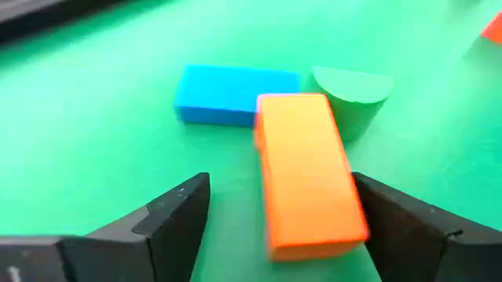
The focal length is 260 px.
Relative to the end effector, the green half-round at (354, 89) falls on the right.
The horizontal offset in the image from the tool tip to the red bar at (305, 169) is 0.009 metres to the right.
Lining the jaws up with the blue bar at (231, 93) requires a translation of 0.021 metres to the left and 0.035 metres up.
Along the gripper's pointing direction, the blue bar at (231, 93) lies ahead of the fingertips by 0.035 metres.
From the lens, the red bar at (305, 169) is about 0.093 metres away.
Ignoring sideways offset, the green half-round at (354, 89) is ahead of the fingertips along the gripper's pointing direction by 0.018 metres.
